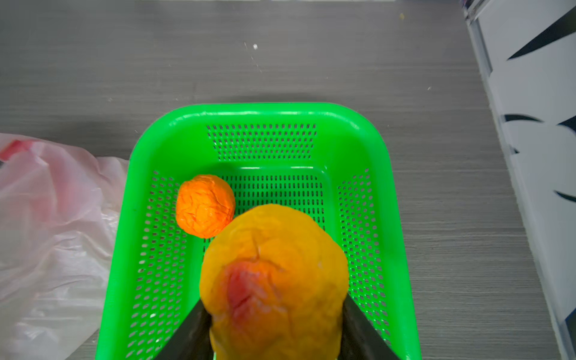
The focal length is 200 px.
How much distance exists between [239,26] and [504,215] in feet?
1.674

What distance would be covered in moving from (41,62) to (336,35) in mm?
539

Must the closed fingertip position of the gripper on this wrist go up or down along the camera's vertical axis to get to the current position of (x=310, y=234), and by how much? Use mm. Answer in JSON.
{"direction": "up", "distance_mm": 30}

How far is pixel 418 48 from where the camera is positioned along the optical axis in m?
0.357

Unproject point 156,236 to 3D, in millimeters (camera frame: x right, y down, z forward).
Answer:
(-133, 56, 220)

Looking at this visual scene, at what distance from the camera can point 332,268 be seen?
0.081 metres

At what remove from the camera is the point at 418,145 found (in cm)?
31.0

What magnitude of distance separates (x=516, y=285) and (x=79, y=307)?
0.514 metres

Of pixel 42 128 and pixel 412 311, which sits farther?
pixel 42 128

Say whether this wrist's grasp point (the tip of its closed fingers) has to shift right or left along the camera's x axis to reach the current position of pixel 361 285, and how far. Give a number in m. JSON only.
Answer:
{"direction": "right", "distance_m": 0.092}

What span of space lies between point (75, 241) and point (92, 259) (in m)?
0.023

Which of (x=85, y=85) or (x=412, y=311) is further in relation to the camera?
(x=85, y=85)

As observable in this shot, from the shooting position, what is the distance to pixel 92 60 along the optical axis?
14.38 inches

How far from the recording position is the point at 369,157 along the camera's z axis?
0.213m

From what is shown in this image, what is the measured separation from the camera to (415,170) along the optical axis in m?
0.300

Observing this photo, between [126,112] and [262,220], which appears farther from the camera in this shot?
[126,112]

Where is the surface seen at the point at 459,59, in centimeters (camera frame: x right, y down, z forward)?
(31.5, -19.8, 35.0)

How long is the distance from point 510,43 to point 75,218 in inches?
27.15

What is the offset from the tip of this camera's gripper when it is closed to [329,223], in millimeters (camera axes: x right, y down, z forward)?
(70, 4, 185)

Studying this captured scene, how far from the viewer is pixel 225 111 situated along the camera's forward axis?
0.222 meters

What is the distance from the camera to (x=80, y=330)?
211 mm

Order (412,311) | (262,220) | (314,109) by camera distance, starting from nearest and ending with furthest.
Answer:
(262,220) → (412,311) → (314,109)

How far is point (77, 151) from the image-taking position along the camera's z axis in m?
0.251

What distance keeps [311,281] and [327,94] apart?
12.55 inches

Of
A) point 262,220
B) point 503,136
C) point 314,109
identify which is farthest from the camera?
point 503,136

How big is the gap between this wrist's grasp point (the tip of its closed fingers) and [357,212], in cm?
17.0

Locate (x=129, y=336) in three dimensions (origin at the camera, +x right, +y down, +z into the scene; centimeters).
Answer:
(-13.7, 13.3, 18.5)
